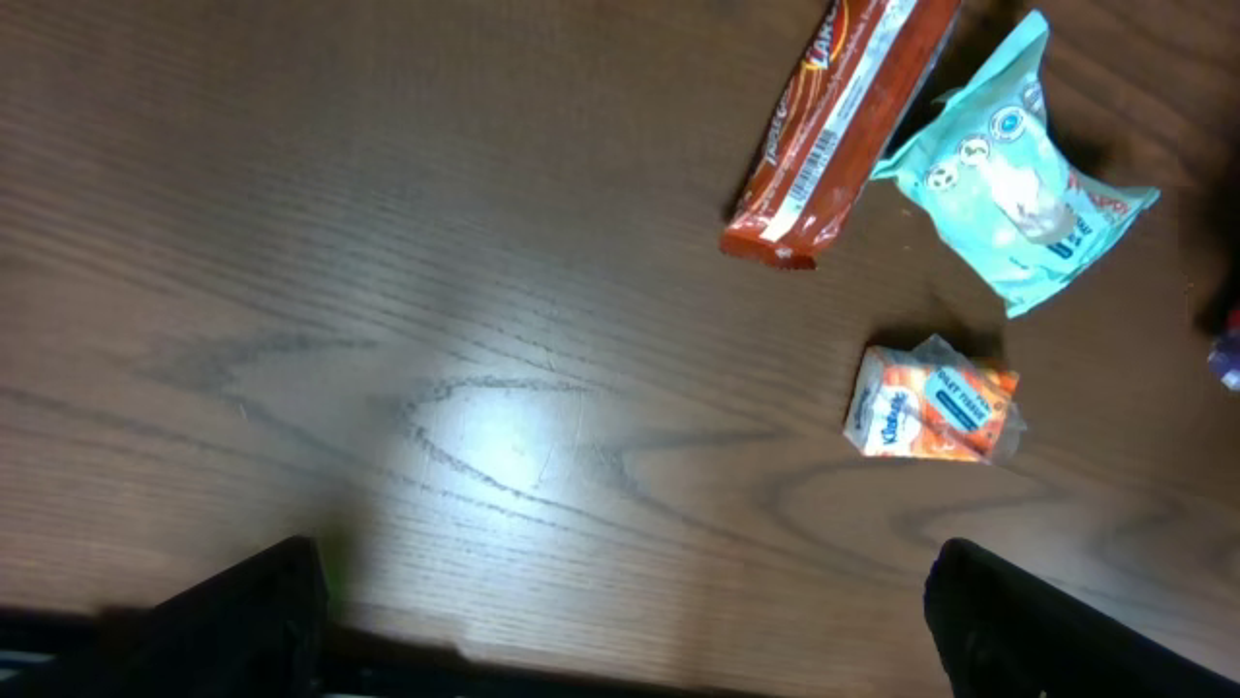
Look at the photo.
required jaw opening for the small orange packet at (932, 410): 7.7 centimeters
